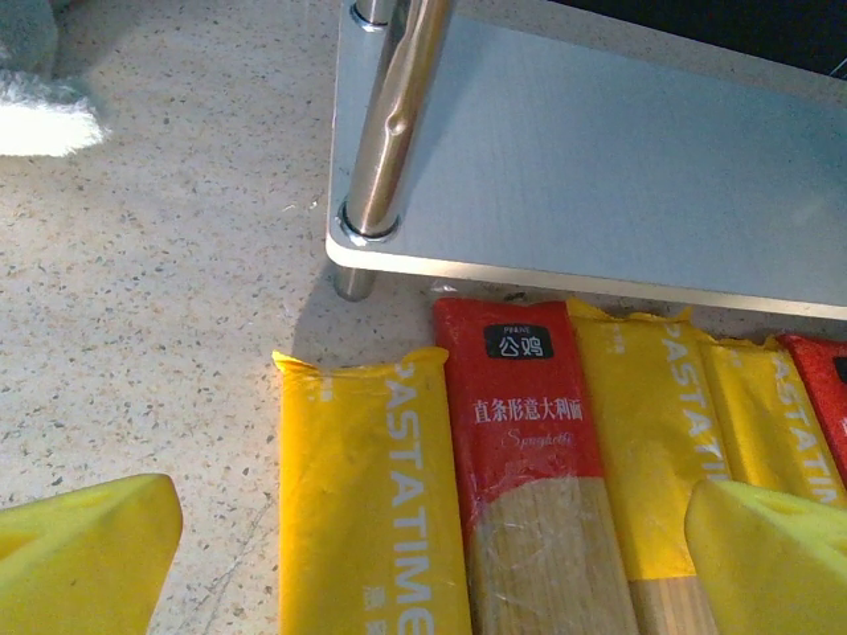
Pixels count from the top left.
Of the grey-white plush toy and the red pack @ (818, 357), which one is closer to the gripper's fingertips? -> grey-white plush toy
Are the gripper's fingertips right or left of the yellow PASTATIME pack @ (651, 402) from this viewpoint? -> left
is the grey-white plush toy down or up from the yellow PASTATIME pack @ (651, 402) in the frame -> up
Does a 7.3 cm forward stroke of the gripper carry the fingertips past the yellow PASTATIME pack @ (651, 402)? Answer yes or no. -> No.
